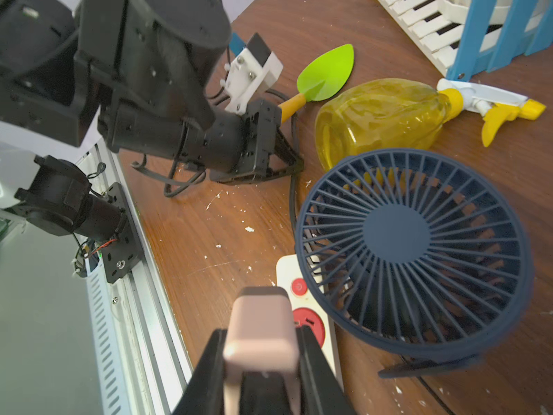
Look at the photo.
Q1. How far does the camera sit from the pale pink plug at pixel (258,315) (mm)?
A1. 84 mm

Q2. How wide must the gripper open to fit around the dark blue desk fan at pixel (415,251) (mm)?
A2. 116 mm

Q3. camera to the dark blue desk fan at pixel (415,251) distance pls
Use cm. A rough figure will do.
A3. 14 cm

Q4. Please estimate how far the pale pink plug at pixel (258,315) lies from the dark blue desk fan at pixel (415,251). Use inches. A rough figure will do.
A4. 4 in

